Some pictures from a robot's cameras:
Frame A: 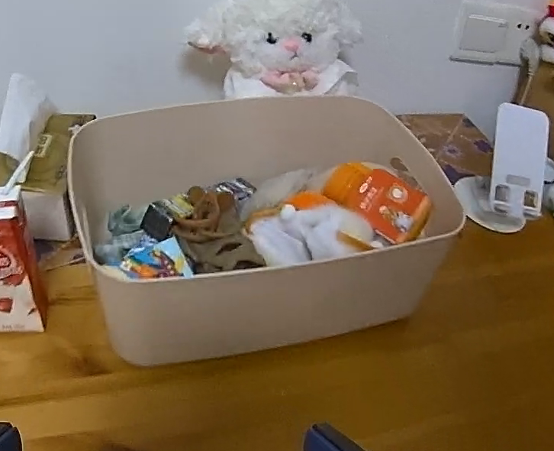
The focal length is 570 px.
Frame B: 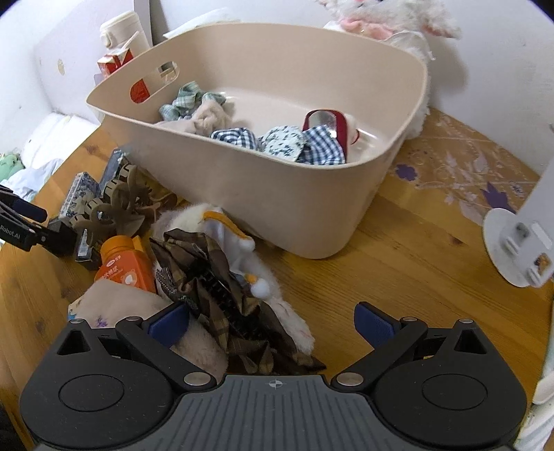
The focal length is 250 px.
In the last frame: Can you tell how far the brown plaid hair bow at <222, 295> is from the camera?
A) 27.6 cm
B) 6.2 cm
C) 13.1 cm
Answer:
C
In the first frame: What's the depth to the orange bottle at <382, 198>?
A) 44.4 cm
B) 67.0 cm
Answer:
A
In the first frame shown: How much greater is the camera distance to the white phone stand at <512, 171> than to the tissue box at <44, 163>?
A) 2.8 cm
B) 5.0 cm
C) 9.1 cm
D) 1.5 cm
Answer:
C
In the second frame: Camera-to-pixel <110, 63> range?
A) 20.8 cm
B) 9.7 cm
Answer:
A
